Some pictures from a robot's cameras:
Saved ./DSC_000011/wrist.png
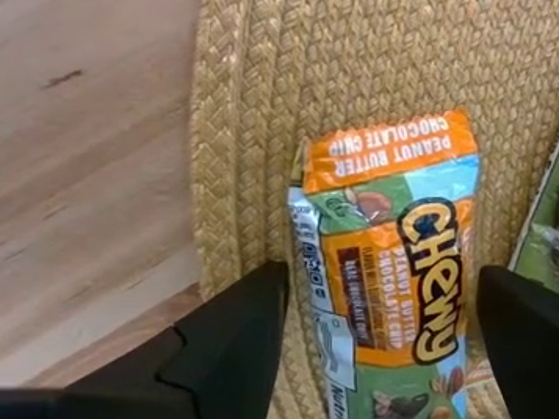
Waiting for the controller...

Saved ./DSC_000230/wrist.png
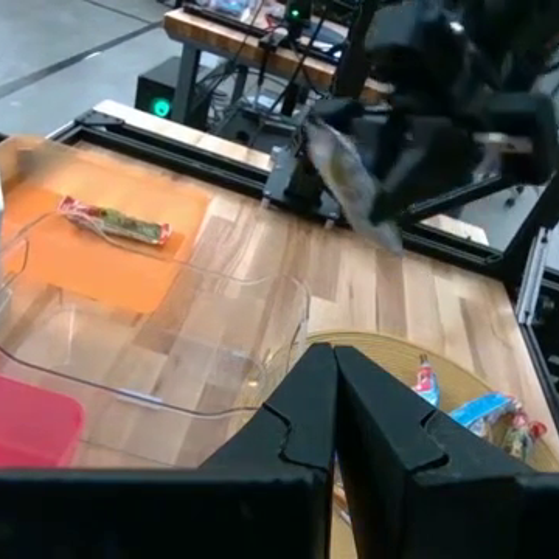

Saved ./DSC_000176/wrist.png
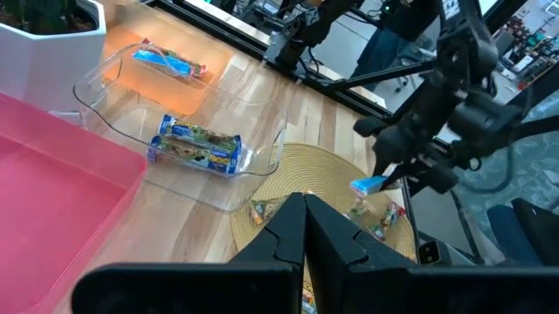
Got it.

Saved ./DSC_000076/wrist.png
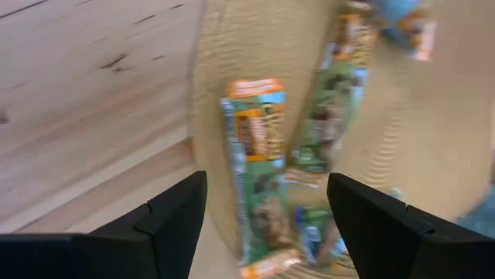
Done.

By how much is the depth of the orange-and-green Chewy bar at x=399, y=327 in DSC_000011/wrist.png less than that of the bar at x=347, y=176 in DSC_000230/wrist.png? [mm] 250
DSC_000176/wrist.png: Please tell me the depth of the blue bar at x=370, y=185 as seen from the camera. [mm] 504
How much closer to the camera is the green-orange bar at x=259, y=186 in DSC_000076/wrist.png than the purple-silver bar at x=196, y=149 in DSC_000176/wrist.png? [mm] 275
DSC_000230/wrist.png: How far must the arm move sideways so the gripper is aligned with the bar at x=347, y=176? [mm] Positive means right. 26
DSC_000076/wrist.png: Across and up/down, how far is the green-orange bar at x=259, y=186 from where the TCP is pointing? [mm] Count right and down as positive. -4, 28
